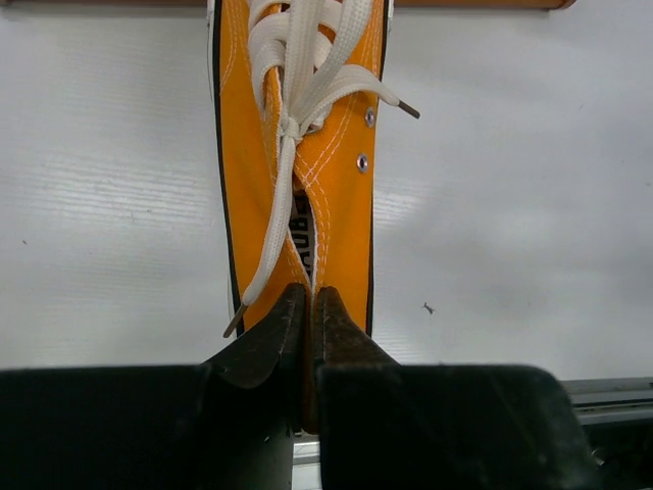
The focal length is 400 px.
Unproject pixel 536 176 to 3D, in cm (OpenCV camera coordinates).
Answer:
(21.0, -7.6, 40.2)

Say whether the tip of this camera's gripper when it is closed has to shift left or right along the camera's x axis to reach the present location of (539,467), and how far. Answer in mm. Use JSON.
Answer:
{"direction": "right", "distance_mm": 21}

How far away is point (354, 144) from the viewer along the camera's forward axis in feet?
0.506

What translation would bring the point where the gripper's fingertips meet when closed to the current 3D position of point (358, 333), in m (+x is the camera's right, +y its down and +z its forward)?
(0.013, 0.004, -0.052)

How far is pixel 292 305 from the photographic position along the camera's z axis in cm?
11.9

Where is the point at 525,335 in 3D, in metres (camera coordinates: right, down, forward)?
(0.195, 0.084, 0.394)

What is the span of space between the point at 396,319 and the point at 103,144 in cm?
26.7

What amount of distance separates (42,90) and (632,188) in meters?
0.567

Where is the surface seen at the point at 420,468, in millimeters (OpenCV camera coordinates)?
(7, 16, 29)

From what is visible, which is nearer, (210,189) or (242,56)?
(242,56)

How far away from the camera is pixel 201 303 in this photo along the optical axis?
0.985 ft

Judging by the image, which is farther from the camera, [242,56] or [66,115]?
[66,115]

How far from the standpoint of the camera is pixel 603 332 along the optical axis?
0.427 m

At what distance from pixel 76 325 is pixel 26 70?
0.176 m

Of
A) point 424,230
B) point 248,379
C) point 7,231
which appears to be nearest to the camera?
point 248,379

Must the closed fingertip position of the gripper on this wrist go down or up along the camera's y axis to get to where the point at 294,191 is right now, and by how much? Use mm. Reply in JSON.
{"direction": "up", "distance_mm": 37}

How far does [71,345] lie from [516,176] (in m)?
0.408

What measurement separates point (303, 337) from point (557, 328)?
37.8 cm

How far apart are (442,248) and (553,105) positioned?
7.95 inches

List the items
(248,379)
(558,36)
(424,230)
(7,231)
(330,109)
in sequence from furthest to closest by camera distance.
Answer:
(558,36) > (424,230) > (7,231) > (330,109) > (248,379)

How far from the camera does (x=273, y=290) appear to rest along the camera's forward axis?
144mm

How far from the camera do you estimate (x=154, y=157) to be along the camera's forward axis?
0.292m

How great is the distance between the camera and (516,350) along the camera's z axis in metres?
0.390

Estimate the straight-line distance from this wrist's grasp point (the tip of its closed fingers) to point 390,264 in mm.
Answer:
208

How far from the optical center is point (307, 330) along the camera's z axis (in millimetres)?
130

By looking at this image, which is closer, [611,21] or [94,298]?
[94,298]

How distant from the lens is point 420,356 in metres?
0.357
